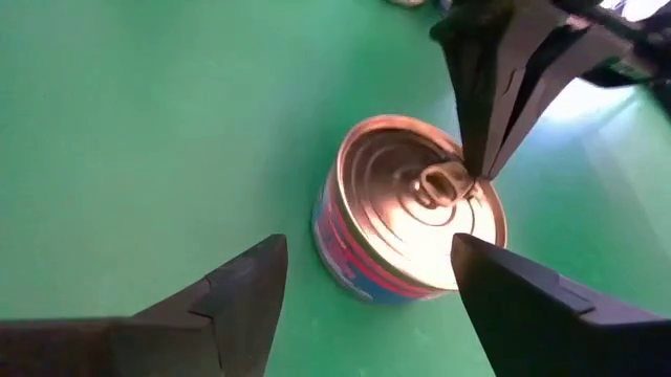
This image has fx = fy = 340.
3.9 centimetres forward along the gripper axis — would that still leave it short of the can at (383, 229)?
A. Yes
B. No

B. No

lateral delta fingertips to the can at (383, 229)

0.6 centimetres right

